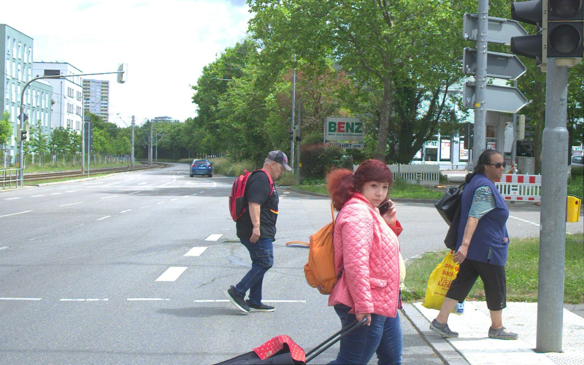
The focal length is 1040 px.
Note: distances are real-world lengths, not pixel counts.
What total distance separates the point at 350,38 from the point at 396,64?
8.04 feet

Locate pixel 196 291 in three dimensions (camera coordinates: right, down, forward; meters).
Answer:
(-1.06, 1.28, 11.85)

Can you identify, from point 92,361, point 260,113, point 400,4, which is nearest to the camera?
point 92,361

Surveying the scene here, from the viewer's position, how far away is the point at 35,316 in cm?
996

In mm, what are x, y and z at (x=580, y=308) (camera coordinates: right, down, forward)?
(3030, 1340, 10871)

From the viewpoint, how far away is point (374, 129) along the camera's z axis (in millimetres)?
55146

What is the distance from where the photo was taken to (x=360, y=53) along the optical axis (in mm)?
47961

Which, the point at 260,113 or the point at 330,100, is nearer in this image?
the point at 330,100

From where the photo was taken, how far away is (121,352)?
822 cm

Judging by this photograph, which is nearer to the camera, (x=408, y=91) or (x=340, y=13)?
(x=340, y=13)

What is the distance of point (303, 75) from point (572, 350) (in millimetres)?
50081

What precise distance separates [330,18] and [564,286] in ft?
114

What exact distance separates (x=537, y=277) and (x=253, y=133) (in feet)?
206

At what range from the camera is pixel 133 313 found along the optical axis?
1021cm

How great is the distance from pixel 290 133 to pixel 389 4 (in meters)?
14.1

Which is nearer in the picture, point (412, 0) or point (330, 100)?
point (412, 0)

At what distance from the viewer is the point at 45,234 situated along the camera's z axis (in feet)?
65.8

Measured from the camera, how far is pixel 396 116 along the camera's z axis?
46.5m

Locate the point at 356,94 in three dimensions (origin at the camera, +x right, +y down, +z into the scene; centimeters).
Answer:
(320, -402, 4982)

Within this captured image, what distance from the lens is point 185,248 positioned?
55.2ft

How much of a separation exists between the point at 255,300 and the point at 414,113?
143 ft

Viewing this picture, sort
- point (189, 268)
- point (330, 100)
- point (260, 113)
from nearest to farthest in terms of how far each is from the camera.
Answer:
point (189, 268), point (330, 100), point (260, 113)

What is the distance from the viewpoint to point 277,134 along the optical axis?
6482cm
